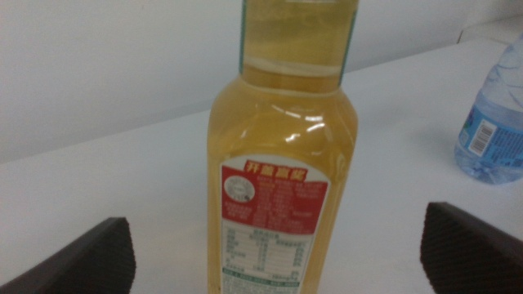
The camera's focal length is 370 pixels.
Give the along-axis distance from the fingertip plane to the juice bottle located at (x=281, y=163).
22 mm
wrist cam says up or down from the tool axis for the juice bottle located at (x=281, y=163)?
up
